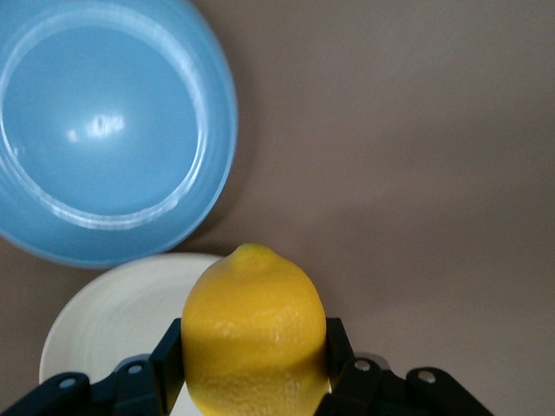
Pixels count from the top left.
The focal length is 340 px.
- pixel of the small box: no small box in this image
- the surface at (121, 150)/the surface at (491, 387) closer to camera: the surface at (121, 150)
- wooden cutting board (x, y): no wooden cutting board in this image
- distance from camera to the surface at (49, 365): 24.2 cm
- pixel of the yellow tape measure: not found
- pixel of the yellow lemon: (253, 334)
